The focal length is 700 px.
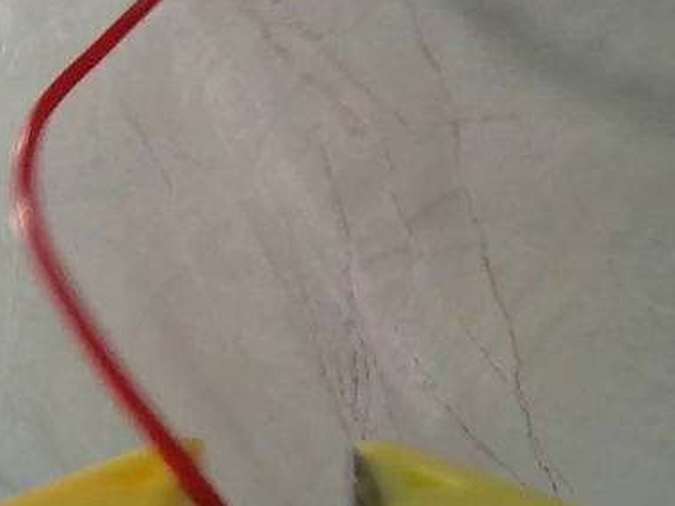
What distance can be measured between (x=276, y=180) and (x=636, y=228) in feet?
0.199

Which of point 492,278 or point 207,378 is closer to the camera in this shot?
point 492,278

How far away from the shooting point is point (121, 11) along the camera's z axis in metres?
0.132

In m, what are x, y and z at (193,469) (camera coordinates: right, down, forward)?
(-0.018, 0.027, 0.087)

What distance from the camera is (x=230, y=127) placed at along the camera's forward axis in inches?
5.14

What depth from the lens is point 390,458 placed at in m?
0.086

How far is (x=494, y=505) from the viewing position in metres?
0.076

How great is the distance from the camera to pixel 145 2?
130 millimetres

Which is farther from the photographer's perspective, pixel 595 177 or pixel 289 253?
pixel 289 253

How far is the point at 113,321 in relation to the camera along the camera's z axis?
152 millimetres

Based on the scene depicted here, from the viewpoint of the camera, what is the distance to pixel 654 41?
0.104 metres

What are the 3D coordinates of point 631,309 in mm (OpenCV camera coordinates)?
(46, 9, 115)

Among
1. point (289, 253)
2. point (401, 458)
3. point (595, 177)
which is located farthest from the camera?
point (289, 253)

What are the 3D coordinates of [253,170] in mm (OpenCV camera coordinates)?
(-16, -16, 131)

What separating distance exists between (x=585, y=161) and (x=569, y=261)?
16mm

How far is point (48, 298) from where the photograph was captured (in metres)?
0.158

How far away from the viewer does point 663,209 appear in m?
0.110

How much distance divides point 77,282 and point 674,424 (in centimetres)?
11.9

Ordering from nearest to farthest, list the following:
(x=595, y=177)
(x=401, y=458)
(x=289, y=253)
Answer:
(x=401, y=458) → (x=595, y=177) → (x=289, y=253)

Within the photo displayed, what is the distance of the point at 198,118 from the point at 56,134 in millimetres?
36

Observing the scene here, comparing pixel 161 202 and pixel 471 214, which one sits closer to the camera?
pixel 471 214

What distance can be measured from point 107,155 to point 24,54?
30mm

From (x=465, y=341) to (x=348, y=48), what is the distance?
0.179 feet
